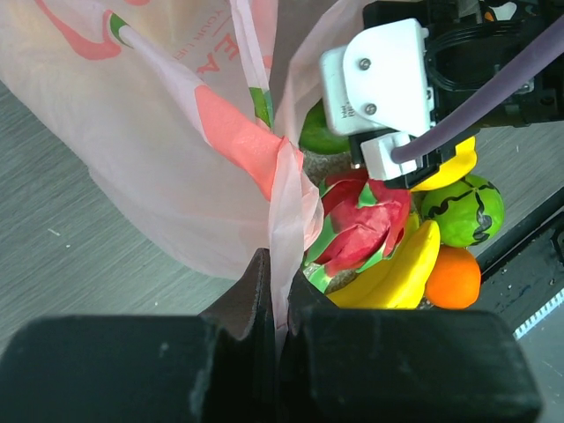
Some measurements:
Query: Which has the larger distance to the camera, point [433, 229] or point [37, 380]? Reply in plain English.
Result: Looking at point [433, 229] and point [37, 380], the one further back is point [433, 229].
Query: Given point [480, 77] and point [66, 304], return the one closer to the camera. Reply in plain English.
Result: Looking at point [480, 77] and point [66, 304], what sits nearer the lens is point [480, 77].
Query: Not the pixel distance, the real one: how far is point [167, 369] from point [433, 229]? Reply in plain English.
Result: Measured in 3D, the distance from point [167, 369] to point [433, 229] is 358 mm.
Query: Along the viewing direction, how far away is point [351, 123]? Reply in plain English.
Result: Point [351, 123] sits 165 mm from the camera.
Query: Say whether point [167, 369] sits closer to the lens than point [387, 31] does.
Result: yep
